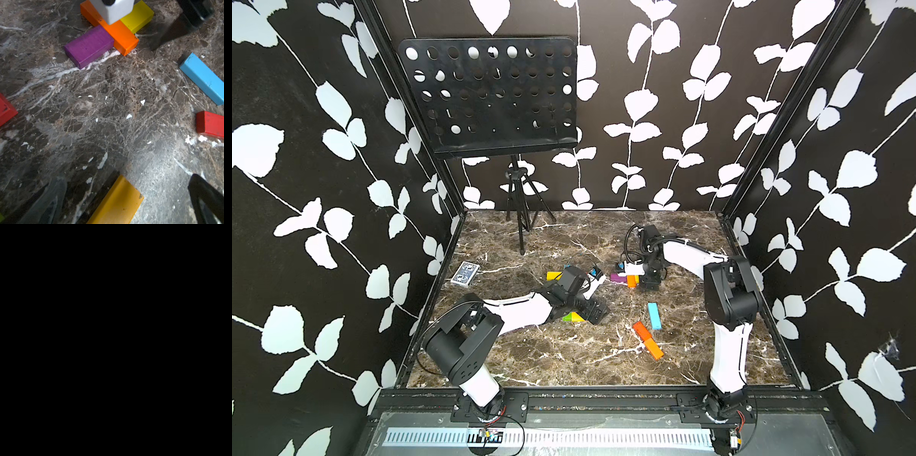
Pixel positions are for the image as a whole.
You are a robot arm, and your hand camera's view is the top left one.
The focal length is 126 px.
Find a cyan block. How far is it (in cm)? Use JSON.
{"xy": [205, 79], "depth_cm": 19.2}
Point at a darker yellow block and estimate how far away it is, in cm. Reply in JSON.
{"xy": [117, 202], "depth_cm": 12.1}
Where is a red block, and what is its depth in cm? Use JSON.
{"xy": [217, 126], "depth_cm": 17.4}
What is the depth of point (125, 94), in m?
0.169
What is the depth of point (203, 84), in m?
0.194
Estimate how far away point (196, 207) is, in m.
0.086
